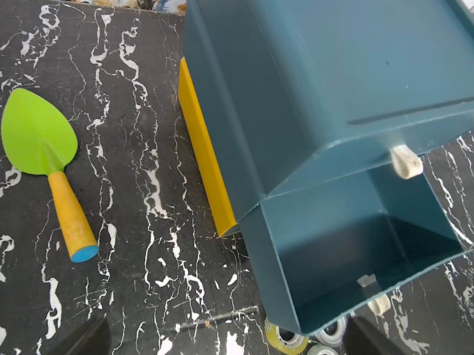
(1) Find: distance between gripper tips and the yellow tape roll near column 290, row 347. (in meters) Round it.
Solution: 0.23 meters
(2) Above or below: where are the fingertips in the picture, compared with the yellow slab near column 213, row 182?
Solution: below
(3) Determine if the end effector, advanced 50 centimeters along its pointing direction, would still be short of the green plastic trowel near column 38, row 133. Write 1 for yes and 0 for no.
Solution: 0
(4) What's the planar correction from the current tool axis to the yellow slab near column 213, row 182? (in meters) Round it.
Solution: left: 0.02 meters, down: 0.03 meters
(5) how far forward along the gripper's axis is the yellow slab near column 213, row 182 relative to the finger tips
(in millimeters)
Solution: 186 millimeters
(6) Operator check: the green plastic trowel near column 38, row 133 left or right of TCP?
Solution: left
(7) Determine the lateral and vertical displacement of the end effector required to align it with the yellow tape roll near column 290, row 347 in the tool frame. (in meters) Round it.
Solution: right: 0.07 meters, down: 0.18 meters
